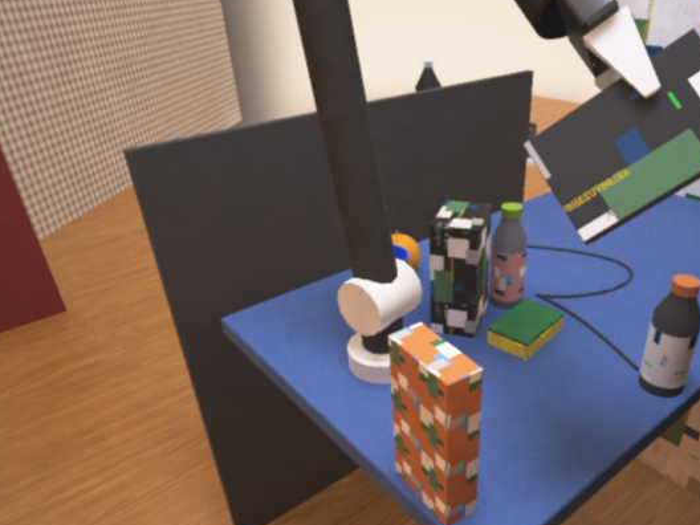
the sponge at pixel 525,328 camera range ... 75.3 cm
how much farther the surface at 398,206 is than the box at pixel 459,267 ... 60.4 cm
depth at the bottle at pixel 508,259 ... 81.2 cm
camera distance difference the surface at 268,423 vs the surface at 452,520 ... 83.1 cm
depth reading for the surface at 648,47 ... 117.7 cm
